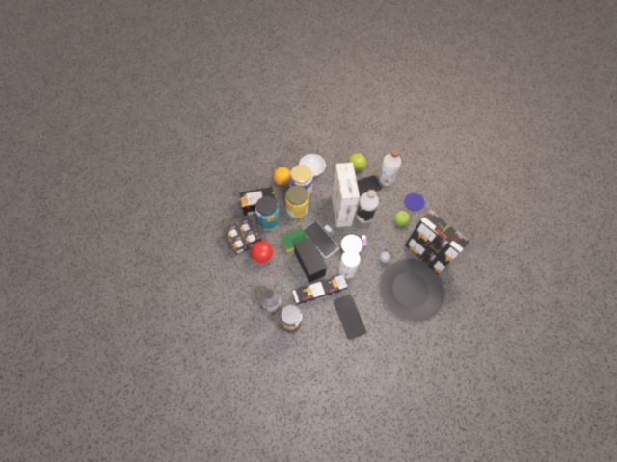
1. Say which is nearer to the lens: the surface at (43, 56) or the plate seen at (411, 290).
the plate seen at (411, 290)
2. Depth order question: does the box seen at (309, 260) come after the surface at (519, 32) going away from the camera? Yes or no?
no
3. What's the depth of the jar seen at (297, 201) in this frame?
1.40 m
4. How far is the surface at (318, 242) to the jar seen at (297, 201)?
0.18 m
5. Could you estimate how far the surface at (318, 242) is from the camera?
1.45 m
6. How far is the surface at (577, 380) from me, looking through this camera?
1.25 m
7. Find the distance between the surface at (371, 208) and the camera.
1.40 m
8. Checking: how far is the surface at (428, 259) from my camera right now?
1.39 m
